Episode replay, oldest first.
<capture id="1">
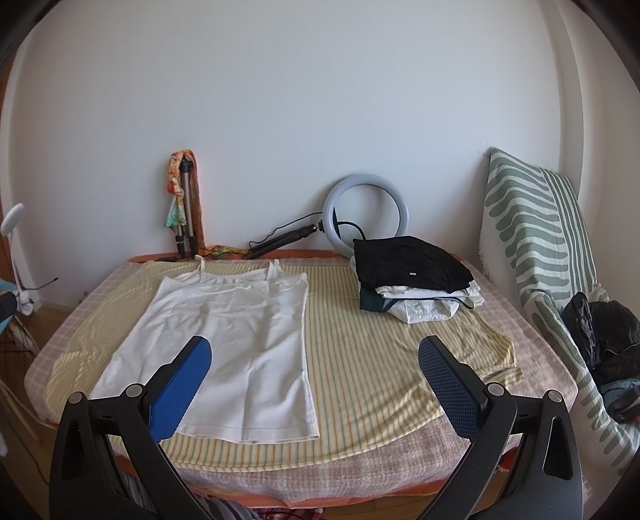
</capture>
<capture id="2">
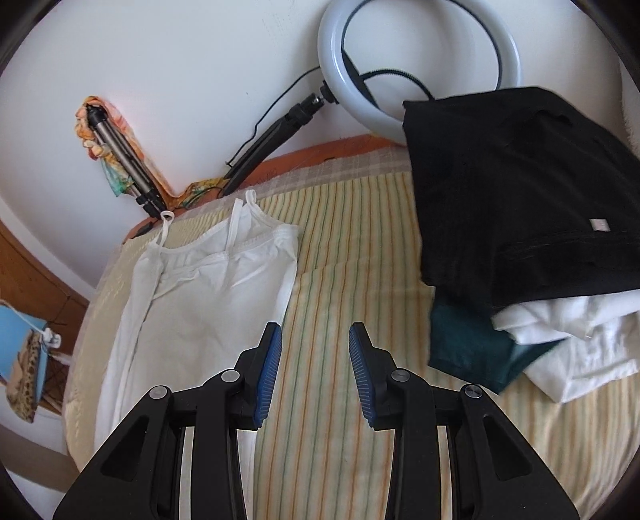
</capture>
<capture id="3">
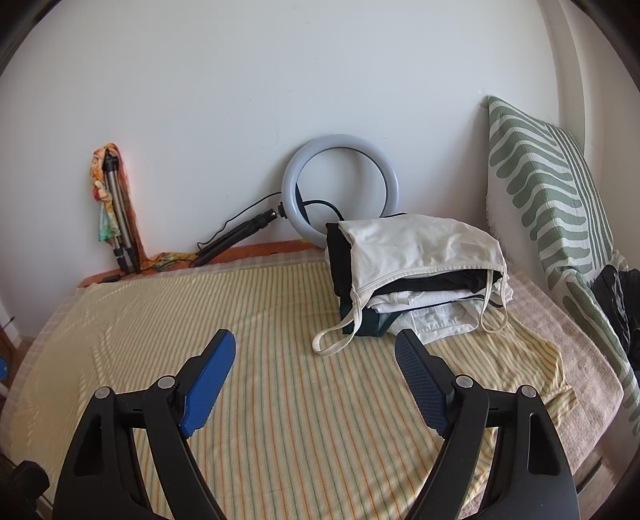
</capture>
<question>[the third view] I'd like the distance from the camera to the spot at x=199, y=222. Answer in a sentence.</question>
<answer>The range from the camera to the spot at x=199, y=222 is 53.5 cm.</answer>
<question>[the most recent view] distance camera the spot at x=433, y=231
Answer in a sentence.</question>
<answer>From where the picture was taken, the spot at x=433, y=231 is about 36.8 cm away.</answer>
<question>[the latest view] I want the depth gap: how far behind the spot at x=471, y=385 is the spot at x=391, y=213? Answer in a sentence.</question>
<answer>The depth gap between the spot at x=471, y=385 and the farther spot at x=391, y=213 is 44.0 cm.</answer>
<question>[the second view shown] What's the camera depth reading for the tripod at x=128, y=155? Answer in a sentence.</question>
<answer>As far as I can tell, the tripod at x=128, y=155 is 33.7 cm from the camera.</answer>
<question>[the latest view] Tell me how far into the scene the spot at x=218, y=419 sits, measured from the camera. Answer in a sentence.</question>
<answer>The distance from the camera to the spot at x=218, y=419 is 21.1 cm.</answer>
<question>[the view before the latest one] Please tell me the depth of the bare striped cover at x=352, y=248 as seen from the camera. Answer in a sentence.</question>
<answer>The distance between the lens and the bare striped cover at x=352, y=248 is 20.6 cm.</answer>
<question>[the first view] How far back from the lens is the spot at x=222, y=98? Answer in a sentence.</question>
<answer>The spot at x=222, y=98 sits 54.1 cm from the camera.</answer>
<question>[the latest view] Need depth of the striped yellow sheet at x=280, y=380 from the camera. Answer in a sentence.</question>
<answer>The depth of the striped yellow sheet at x=280, y=380 is 25.6 cm.</answer>
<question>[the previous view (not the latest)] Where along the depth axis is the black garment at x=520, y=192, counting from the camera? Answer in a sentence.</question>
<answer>In camera coordinates, the black garment at x=520, y=192 has a depth of 8.8 cm.</answer>
